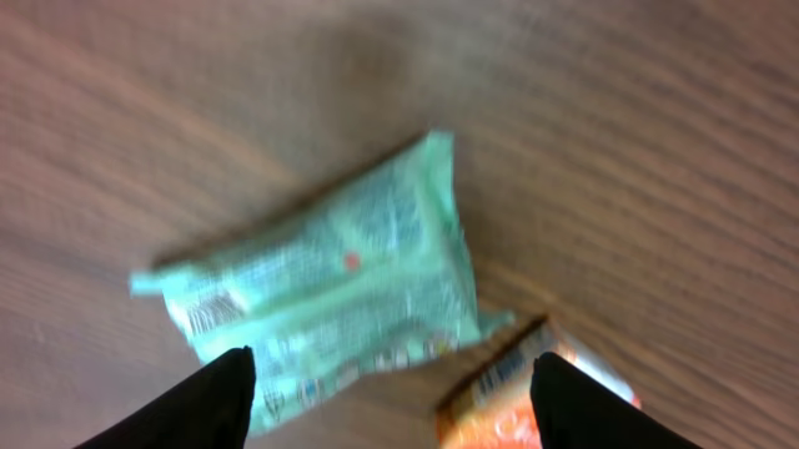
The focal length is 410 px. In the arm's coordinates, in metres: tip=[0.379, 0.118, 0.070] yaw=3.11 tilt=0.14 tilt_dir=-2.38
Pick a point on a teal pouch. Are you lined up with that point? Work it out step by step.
Teal pouch: pixel (340, 292)
Spot straight below the gripper: (381, 261)
Gap right in the image: about -0.017 m
Gap up in the image: about -0.014 m
Image right, in the arm's axes = (cos(yaw), sin(yaw)) = (cos(3.11), sin(3.11)) = (-1.000, 0.032)
Image up, in the arm's axes = (-sin(yaw), cos(yaw)) = (-0.032, -1.000)
Move = gap right * image right + gap up * image up = -0.017 * (-1.000, 0.032) + (-0.014) * (-0.032, -1.000) = (0.017, 0.013) m
Goal = tip + move = (0.379, 0.118) + (0.017, 0.013) = (0.396, 0.131) m
Distance to move = sqrt(0.017^2 + 0.013^2) = 0.021 m
Lined up (within 0.02 m)? 0.021 >= 0.02, so no
